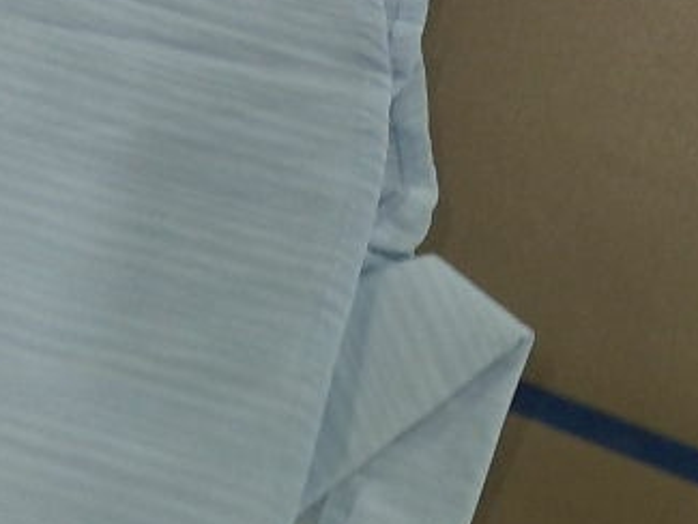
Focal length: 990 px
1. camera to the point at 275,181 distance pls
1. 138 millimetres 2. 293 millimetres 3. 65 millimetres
2. 293 millimetres
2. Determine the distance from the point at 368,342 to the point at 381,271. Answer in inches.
0.8 inches
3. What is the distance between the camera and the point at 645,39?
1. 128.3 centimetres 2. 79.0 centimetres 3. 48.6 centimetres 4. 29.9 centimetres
4. 29.9 centimetres
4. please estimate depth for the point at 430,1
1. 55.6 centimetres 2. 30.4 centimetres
2. 30.4 centimetres
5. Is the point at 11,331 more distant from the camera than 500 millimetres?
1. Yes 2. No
2. No
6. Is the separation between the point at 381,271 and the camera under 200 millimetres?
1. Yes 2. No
2. No
